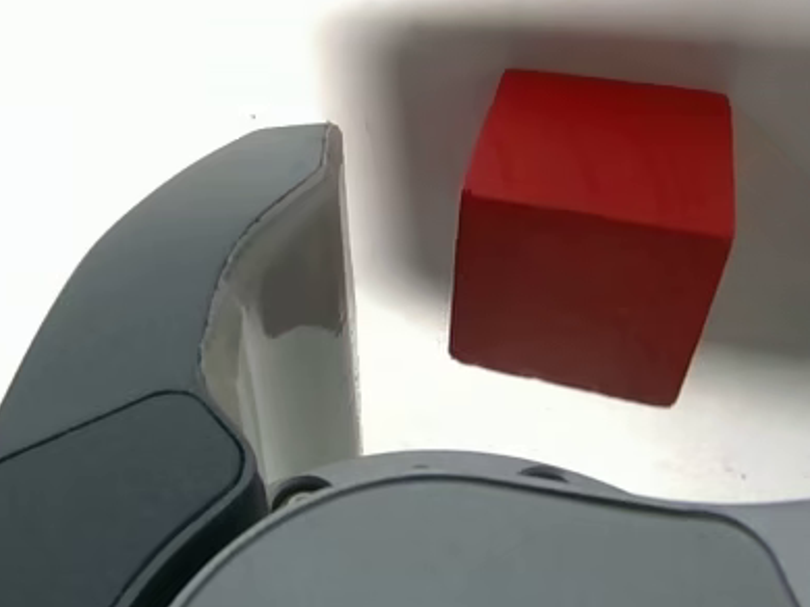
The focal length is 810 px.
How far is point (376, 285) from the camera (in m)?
0.20
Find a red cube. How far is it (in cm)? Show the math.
Pixel: (599, 190)
Edge pixels: (460, 216), (727, 255)
Size in pixels = sqrt((727 - 460)^2 + (255 - 216)^2) = 270 px
Real size ≈ 3.7 cm
Distance = focal length * real size / size in pixels = 810 * 3.7 / 270 = 11.1 cm
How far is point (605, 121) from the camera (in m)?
0.13
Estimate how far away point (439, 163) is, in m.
0.17
